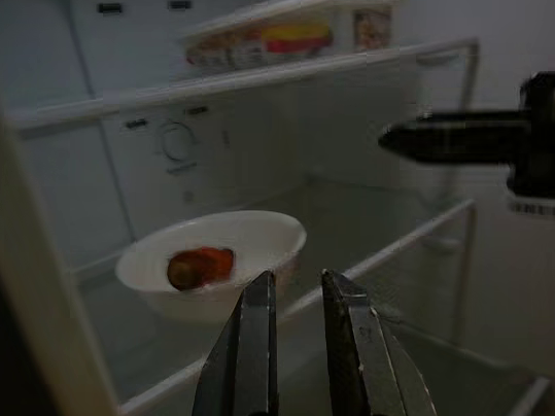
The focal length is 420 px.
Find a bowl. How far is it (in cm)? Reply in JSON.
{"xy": [266, 240], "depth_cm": 41.4}
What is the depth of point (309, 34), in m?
0.372
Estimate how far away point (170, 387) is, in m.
0.280
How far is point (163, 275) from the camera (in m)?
0.366
